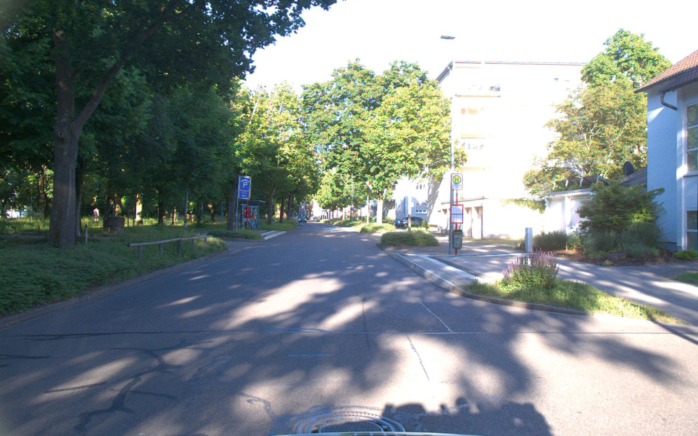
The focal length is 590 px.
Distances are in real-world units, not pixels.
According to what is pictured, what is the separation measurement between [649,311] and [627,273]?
5.51 metres

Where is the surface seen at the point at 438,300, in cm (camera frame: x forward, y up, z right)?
(1081, -151, 155)

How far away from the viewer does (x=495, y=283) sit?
38.1 ft

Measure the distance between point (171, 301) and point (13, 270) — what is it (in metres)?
2.52

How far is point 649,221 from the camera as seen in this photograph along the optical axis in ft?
76.7

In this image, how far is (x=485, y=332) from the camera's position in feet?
26.1

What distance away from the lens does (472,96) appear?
54626 millimetres

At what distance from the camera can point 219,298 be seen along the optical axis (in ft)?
35.3

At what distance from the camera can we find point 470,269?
15408 mm

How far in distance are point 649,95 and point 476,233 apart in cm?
1549

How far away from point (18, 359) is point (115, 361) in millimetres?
1127

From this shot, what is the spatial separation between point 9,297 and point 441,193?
5299 cm

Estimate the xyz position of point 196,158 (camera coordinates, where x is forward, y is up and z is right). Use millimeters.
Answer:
(24089, 2175, -6506)

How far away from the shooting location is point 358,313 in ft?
29.8

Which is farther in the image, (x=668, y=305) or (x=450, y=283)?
(x=450, y=283)

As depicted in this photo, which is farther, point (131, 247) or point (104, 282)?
point (131, 247)

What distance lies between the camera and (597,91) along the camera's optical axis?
39.3 m

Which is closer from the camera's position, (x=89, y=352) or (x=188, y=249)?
(x=89, y=352)

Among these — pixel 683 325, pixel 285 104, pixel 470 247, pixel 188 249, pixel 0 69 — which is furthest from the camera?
pixel 285 104

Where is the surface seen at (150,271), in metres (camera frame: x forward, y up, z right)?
(15.33, -1.41, -5.33)

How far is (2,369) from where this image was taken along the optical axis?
592 centimetres

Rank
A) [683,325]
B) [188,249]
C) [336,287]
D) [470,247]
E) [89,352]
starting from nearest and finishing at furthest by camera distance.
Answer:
1. [89,352]
2. [683,325]
3. [336,287]
4. [188,249]
5. [470,247]

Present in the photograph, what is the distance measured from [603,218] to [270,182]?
40783 millimetres
